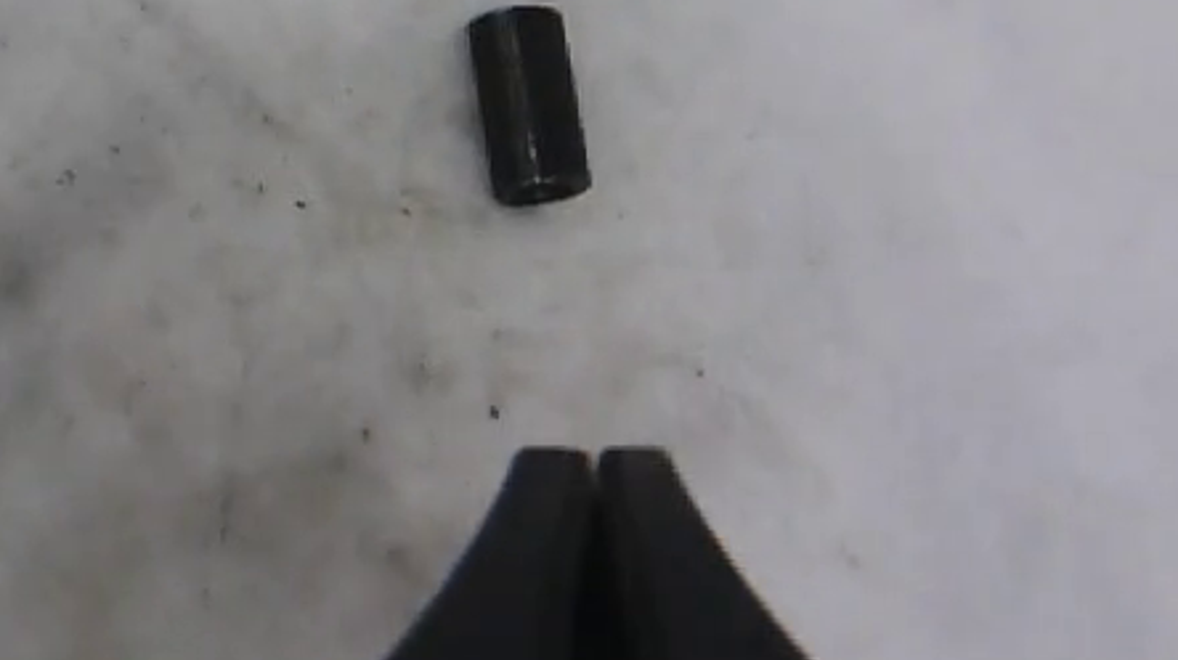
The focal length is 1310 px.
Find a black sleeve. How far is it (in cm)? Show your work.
Location: (529, 102)
Endpoints: (512, 6), (544, 202)
Size in the image = sqrt((544 - 512)^2 + (202 - 6)^2) = 199 px
True size: about 3.5 cm
Depth = focal length * true size / size in the image = 1310 * 3.5 / 199 = 23.0 cm
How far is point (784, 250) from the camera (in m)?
0.252
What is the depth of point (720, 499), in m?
0.233
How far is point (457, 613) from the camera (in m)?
0.087
